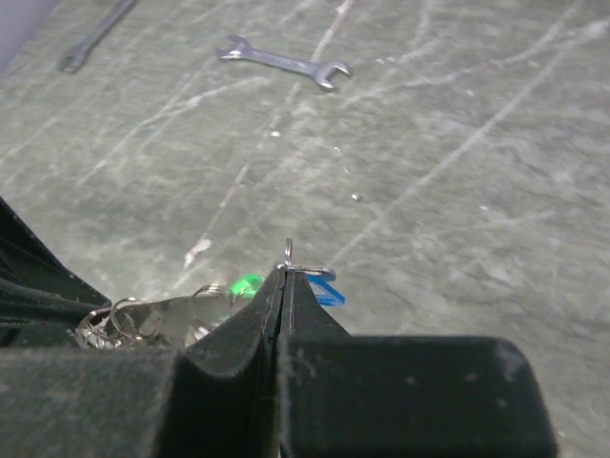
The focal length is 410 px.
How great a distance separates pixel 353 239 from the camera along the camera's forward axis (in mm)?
332

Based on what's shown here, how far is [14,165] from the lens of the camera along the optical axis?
0.525 m

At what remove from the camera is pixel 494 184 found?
1.021 feet

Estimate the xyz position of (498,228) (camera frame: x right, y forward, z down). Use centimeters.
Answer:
(14.0, 29.8, 0.0)

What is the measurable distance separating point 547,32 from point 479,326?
0.256 meters

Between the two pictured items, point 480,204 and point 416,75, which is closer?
point 480,204

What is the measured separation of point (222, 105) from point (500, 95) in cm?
27.0

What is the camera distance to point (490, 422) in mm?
30

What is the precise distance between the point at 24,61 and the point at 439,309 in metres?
0.688

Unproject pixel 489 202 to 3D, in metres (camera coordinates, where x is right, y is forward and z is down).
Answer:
(0.138, 0.308, -0.020)

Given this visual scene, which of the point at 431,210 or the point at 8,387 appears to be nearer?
the point at 8,387

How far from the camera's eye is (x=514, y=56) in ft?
1.138

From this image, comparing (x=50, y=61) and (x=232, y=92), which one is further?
(x=50, y=61)

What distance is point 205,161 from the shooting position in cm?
41.7

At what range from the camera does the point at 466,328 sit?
0.281m

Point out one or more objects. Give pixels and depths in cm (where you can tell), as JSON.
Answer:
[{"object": "green tag", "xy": [246, 284]}, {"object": "small spanner", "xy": [279, 60], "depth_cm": 43.5}, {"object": "blue tag", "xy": [328, 290]}]

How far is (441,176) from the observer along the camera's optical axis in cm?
32.8

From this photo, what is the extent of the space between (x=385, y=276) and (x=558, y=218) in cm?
12.6
